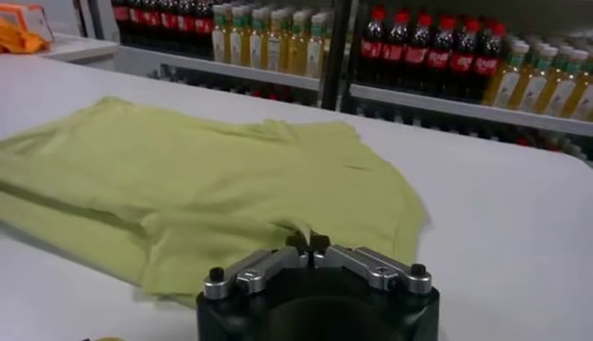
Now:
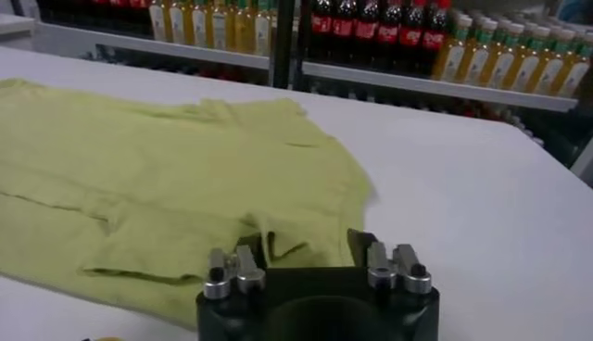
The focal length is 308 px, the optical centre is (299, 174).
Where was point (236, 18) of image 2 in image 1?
[290, 43]
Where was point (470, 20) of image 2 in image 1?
[526, 47]
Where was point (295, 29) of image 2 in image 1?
[346, 52]
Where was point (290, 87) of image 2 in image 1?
[338, 108]
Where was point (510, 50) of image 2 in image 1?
[570, 77]
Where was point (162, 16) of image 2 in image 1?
[223, 40]
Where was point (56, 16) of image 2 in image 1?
[132, 39]
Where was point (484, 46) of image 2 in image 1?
[541, 73]
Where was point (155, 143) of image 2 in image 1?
[224, 158]
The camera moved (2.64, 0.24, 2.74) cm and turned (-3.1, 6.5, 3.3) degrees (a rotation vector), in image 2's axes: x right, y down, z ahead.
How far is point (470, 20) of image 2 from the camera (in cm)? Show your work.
Same point in image 1: (526, 47)
Lens distortion: small
Corrected for the turn = (526, 47) rotated by (3.1, -6.5, -3.3) degrees = (473, 26)
Shift in y = 26 - 20 = 6 px, too small to triangulate
Depth by eye ≈ 91.3 cm
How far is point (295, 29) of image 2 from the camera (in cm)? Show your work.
Same point in image 1: (346, 52)
Lens distortion: small
Corrected for the turn = (346, 52) rotated by (3.1, -6.5, -3.3) degrees = (304, 32)
Shift in x = 304 - 295 = 9 px, too small to triangulate
Depth by eye ≈ 89.9 cm
